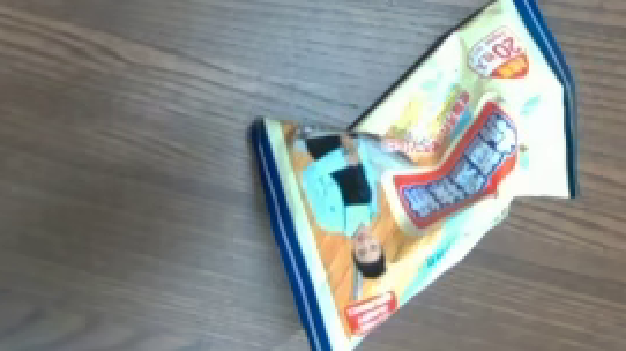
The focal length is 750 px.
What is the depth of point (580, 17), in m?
0.49
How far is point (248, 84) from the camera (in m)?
0.45
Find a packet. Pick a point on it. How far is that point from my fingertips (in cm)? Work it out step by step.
Where the fingertips would meet: pixel (303, 341), depth ~ 9.5 cm
Packet: pixel (391, 190), depth ~ 42.2 cm
Ahead = object depth - fingertip depth = 42.2 - 9.5 = 32.7 cm
Right of the fingertips ~ 4.6 cm
Down from the fingertips ~ 3.0 cm
Total distance = sqrt(ahead**2 + right**2 + down**2) = sqrt(32.7**2 + 4.6**2 + 3.0**2) = 33.2 cm
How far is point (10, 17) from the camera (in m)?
0.43
